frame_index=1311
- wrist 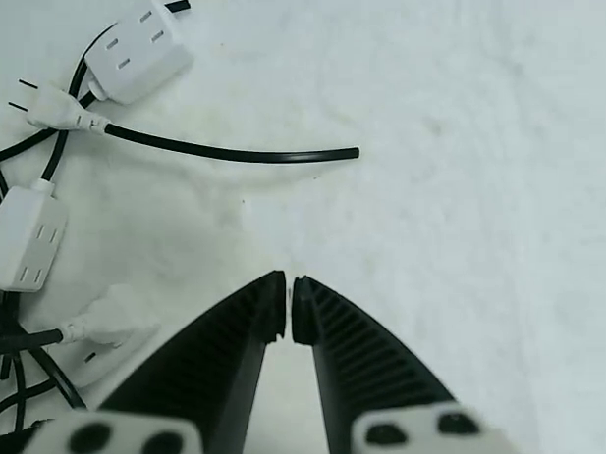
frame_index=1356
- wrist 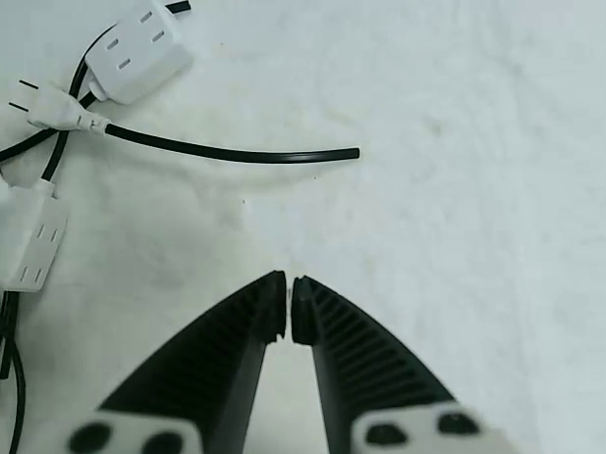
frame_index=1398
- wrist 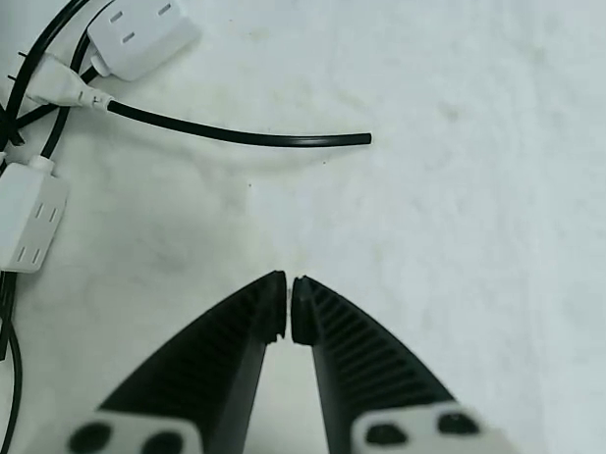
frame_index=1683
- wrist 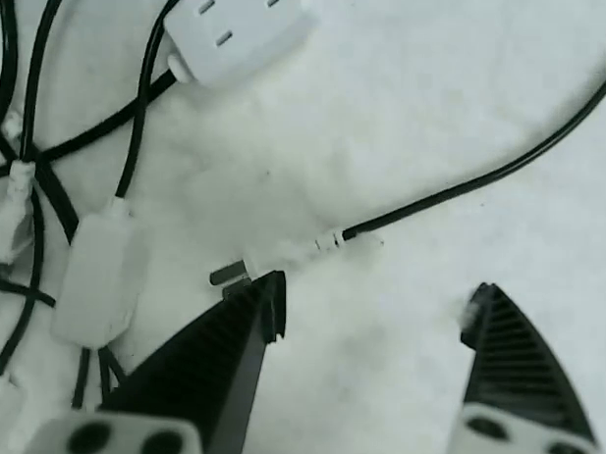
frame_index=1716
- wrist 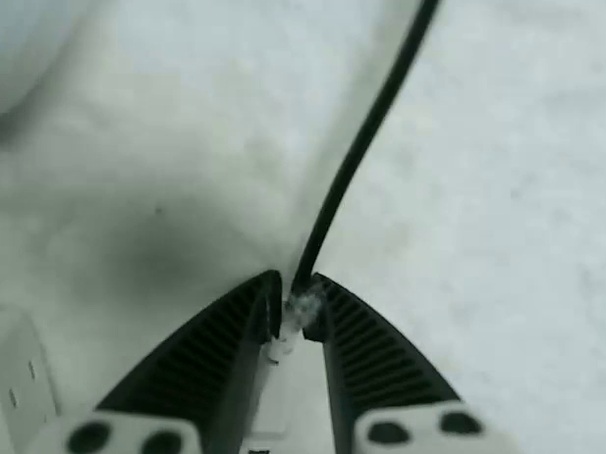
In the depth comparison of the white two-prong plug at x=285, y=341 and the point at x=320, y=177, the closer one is the point at x=320, y=177.
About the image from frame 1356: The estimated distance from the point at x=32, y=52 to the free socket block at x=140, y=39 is 7.8cm.
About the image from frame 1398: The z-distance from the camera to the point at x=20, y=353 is 23.1cm.
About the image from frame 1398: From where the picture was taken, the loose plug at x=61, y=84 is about 21.5cm away.
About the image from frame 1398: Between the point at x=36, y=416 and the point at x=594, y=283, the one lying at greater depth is the point at x=36, y=416.
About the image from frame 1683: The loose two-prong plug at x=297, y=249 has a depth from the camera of 17.8cm.
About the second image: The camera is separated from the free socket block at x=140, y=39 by 21.6cm.
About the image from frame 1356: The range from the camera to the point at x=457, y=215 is 21.0cm.
